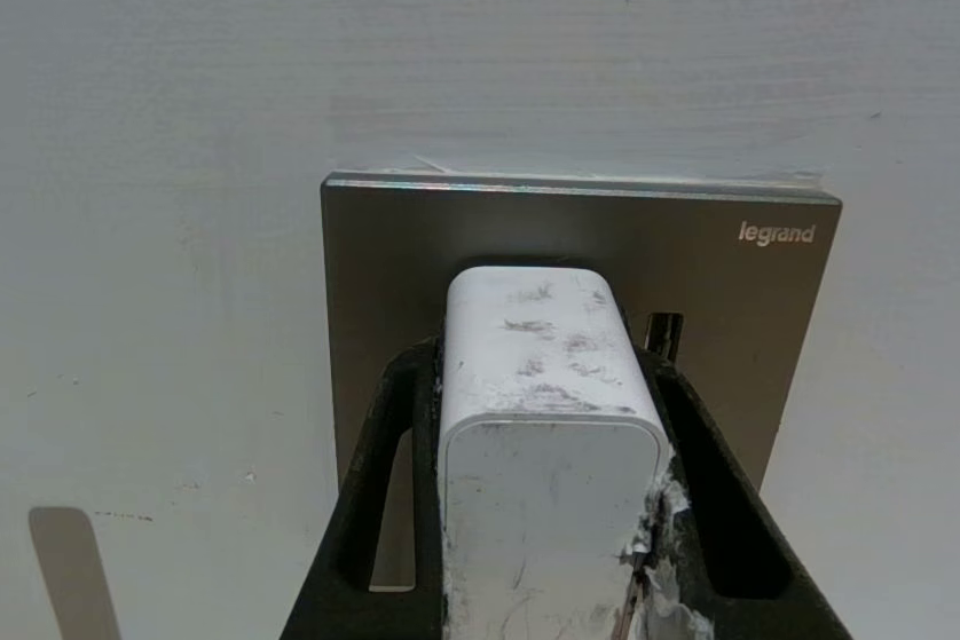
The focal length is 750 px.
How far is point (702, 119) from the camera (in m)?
0.12
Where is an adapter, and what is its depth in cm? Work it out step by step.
Location: (551, 439)
Edge pixels: (437, 485), (649, 496)
Apparent span = √((649 - 437)² + (496 - 485)²) = 212 px
True span ≈ 2.5 cm
Distance = focal length × true span / apparent span = 750 × 2.5 / 212 = 8.8 cm
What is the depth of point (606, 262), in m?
0.12
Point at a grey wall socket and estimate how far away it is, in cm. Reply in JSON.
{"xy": [582, 238], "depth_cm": 11.7}
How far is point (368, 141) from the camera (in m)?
0.12
